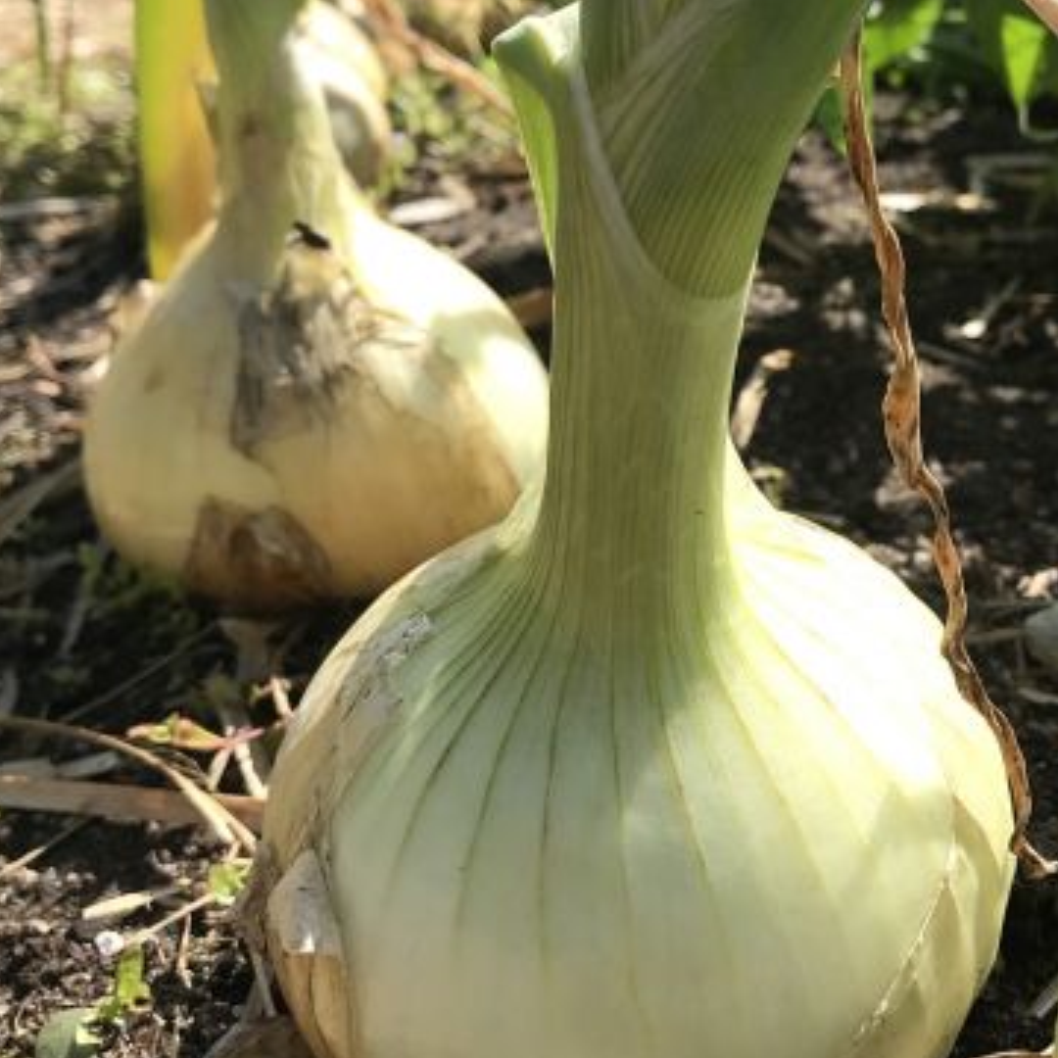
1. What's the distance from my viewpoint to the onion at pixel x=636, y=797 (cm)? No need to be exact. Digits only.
44
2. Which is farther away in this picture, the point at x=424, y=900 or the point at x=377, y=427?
point at x=377, y=427
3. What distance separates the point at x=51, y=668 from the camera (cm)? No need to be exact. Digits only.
66
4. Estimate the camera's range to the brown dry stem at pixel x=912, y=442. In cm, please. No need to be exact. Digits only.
48
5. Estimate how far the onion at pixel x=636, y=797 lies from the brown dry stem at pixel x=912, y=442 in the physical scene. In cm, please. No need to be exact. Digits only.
8
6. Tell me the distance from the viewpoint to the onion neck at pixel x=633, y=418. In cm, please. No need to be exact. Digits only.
45
